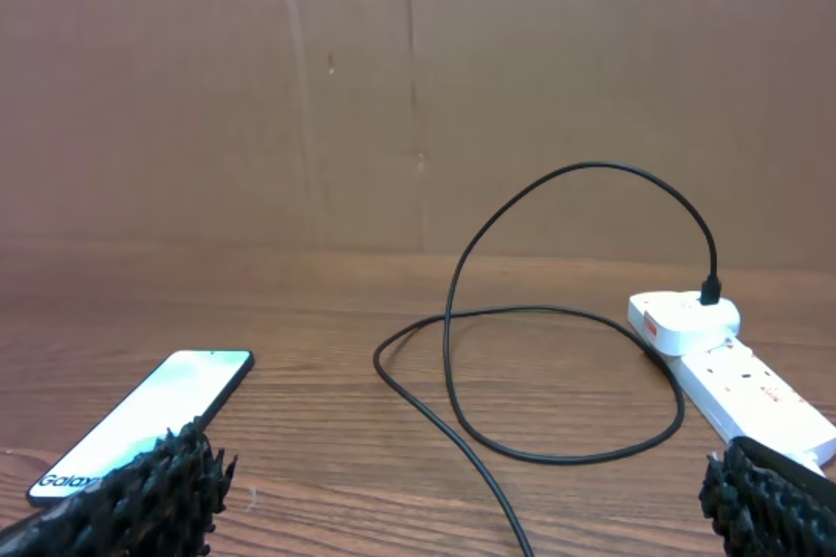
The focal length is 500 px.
the depth at the phone at 181,393 (millimetres)?
389mm
Quick one: lateral offset from the jaws to the phone at 181,393 (millimetres)?
233mm left
